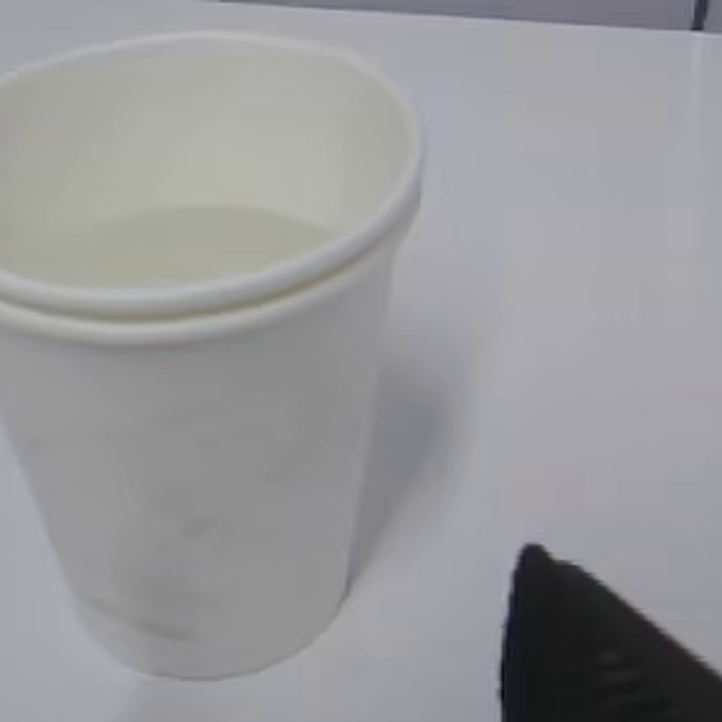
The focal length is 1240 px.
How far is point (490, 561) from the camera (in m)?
0.224
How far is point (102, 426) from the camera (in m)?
0.168
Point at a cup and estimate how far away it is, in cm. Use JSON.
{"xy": [176, 414], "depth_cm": 16.4}
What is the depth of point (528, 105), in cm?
36.1
